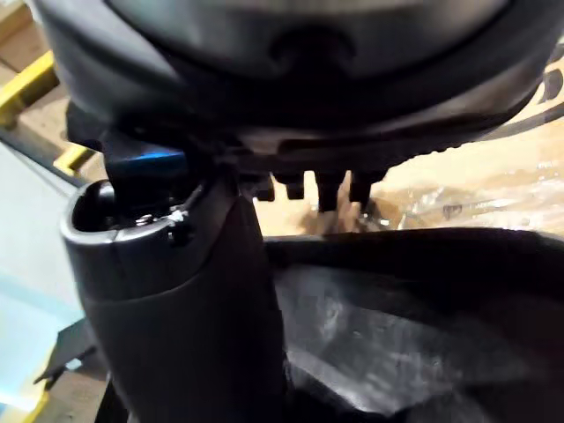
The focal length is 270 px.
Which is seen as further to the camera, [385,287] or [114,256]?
[385,287]

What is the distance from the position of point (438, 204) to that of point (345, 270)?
0.059m

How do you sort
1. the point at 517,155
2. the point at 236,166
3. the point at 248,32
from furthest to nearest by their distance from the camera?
the point at 517,155
the point at 236,166
the point at 248,32

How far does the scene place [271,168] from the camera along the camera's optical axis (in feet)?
0.237

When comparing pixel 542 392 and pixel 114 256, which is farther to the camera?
pixel 542 392

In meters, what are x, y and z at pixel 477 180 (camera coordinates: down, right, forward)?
(-0.018, 0.095, 0.133)

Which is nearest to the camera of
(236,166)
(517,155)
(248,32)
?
(248,32)

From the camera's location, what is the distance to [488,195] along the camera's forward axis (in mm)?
128

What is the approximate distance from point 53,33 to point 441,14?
0.068m

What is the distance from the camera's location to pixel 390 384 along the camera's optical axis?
0.115m

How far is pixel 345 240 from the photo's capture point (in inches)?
4.94

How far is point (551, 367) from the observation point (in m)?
0.092

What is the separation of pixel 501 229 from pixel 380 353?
73 mm

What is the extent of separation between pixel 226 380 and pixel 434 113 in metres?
0.080

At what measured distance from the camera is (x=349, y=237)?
0.120 metres

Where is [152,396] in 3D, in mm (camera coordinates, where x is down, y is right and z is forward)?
(43, -32, 63)

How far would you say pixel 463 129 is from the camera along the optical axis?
0.203 ft

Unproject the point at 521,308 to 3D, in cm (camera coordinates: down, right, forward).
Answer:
(3.5, 8.8, 10.0)

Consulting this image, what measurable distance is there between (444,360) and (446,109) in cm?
10.2

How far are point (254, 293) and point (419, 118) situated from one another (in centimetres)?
6.0

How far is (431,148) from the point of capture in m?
0.068

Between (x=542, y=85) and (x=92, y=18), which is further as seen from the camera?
(x=542, y=85)

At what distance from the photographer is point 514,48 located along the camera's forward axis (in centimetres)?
4.9
